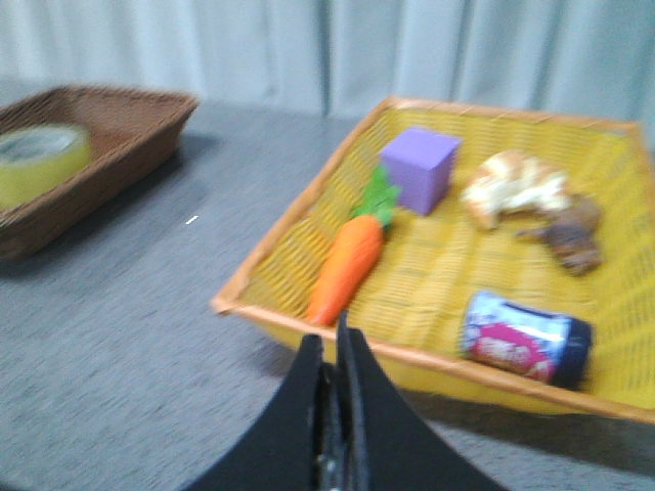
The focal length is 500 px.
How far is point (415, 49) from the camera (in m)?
0.71
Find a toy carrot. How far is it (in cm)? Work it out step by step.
Pixel: (355, 251)
Opposite edges: (335, 239), (377, 260)
Span in the image = √((377 − 335)² + (260 − 239)²) = 47 px
Actual span ≈ 4.2 cm
Depth = focal length × actual span / span in the image = 500 × 4.2 / 47 = 44.7 cm
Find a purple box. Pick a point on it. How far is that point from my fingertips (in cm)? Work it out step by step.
Where the fingertips would meet: at (337, 371), depth ≈ 11.7 cm
Purple box: at (420, 158), depth ≈ 49.6 cm
Ahead = object depth − fingertip depth = 49.6 − 11.7 = 37.9 cm
Right of the fingertips ≈ 9.1 cm
Down from the fingertips ≈ -10.6 cm
Straight-line distance = √(ahead² + right² + down²) = √(37.9² + 9.1² + (-10.6)²) = 40.4 cm
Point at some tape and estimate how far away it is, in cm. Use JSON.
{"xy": [42, 155], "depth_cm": 58.4}
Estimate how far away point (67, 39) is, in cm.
91.2
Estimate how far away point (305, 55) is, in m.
0.77
